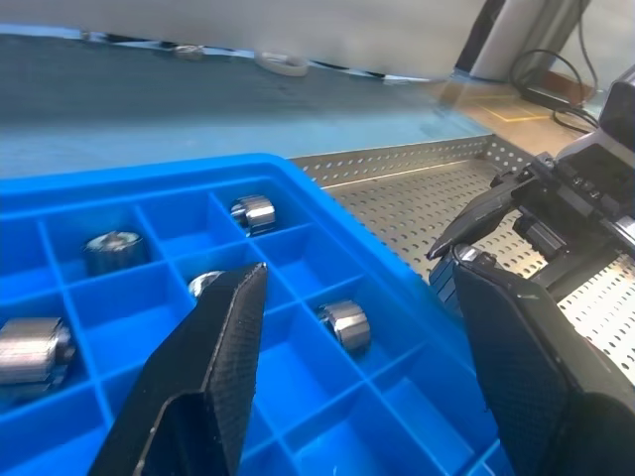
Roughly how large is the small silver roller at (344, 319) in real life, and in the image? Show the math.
Actual size ≈ 3.2 cm
Endpoints: (332, 304), (367, 348)
Size in the image = √((367 − 332)² + (348 − 304)²) = 56 px
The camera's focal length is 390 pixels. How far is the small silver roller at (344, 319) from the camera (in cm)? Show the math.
Depth = focal length × actual size ÷ size in the image = 390 × 3.2 ÷ 56 = 22.3 cm
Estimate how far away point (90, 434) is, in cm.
16.7
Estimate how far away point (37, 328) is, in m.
0.172
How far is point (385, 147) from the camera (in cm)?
43.0
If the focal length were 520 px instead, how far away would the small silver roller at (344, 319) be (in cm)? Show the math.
Depth = focal length × actual size ÷ size in the image = 520 × 3.2 ÷ 56 = 29.7 cm
